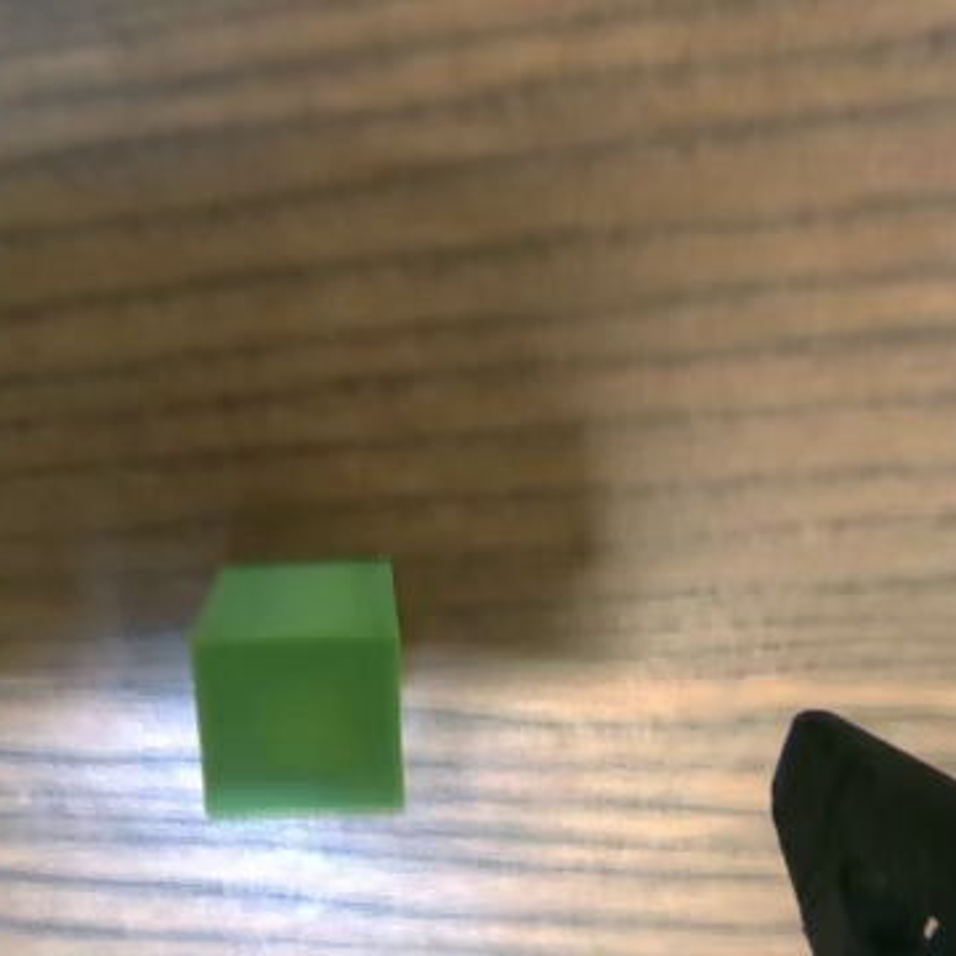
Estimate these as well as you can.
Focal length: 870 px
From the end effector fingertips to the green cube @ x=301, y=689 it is 9 millimetres.
